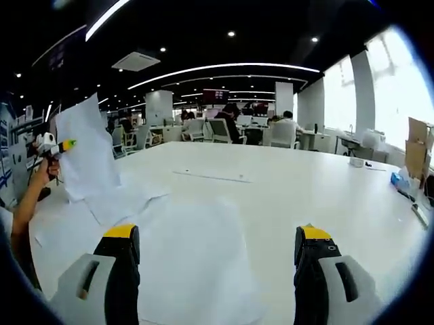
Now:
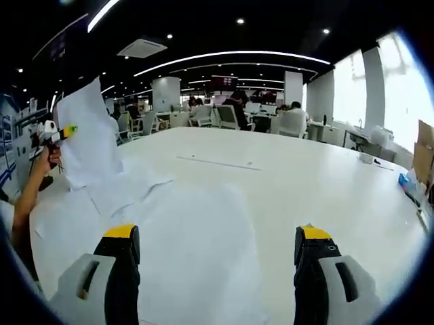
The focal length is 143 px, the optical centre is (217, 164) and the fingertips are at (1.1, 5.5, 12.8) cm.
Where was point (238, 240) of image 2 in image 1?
[231, 248]
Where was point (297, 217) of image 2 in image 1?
[289, 225]
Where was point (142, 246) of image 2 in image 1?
[141, 248]
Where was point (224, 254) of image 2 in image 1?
[218, 261]
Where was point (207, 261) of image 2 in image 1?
[202, 267]
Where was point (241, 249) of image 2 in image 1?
[234, 255]
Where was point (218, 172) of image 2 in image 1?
[211, 186]
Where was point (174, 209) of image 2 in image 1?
[170, 221]
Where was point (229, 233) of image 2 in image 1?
[222, 241]
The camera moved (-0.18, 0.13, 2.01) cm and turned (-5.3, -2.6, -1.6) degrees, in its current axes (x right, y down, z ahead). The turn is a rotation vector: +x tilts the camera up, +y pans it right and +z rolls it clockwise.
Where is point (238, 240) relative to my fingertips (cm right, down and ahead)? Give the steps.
Match in image 1: (231, 248)
Lens distortion: too large to triangulate
Estimated depth ≈ 18.5 cm
Right of the camera ≈ 3.1 cm
Down from the camera ≈ 11.1 cm
Offset = (right, down, depth) − fingertips = (3.1, 11.1, 18.5) − (1.1, 5.5, 12.8) = (2.0, 5.6, 5.7) cm
If I closed now, would that point be between the fingertips? no
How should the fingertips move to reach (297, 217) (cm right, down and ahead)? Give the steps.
Match in image 1: (289, 225)
Lens distortion: too large to triangulate
Estimated depth ≈ 21.9 cm
Right of the camera ≈ 14.7 cm
Down from the camera ≈ 9.8 cm
Offset = (right, down, depth) − fingertips = (14.7, 9.8, 21.9) − (1.1, 5.5, 12.8) = (13.6, 4.3, 9.1) cm
If I closed now, would that point be between the fingertips? no
